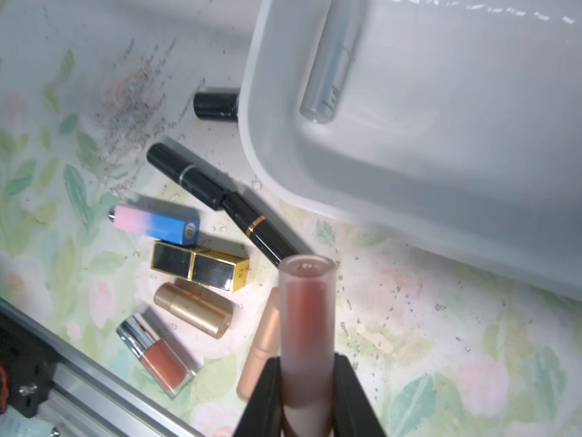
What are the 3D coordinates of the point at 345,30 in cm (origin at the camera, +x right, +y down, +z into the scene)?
(3.5, -11.3, 16.1)

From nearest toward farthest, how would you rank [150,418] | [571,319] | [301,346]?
[301,346]
[571,319]
[150,418]

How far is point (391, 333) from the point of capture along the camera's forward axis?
174mm

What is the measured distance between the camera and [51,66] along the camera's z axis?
25.2 centimetres

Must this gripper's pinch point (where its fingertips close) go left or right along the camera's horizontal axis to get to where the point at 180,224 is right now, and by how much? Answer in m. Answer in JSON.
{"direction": "left", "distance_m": 0.090}

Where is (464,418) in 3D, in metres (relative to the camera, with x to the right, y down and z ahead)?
(0.121, 0.129, 0.161)

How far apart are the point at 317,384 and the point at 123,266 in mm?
230

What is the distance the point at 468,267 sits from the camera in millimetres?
161

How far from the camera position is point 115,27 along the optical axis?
0.233 meters

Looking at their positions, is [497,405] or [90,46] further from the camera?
[90,46]

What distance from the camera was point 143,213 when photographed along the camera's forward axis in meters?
0.203

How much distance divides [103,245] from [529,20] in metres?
0.366

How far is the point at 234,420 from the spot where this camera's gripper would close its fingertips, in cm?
16.1

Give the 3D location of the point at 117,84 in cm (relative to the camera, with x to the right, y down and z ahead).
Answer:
(-15.8, -11.3, 23.3)

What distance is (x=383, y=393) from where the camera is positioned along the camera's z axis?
175 millimetres

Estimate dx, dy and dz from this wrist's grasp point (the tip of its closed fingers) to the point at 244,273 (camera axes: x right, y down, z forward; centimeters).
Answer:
(-4.1, -1.2, 10.4)

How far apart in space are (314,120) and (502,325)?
0.604 feet

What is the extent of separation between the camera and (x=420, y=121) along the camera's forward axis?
0.168 metres

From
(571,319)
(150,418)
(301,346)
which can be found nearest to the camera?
(301,346)

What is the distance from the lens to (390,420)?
0.174 metres

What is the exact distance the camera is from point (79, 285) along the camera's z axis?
24.5cm

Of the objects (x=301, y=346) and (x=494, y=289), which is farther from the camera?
(x=494, y=289)

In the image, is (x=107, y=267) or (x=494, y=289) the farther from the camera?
(x=107, y=267)

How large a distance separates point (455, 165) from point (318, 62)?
0.112m

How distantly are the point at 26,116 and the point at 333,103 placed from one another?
0.309 meters

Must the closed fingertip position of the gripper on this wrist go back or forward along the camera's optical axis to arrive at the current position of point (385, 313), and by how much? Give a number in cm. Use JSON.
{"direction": "forward", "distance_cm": 8.1}

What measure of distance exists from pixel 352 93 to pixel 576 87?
0.443 ft
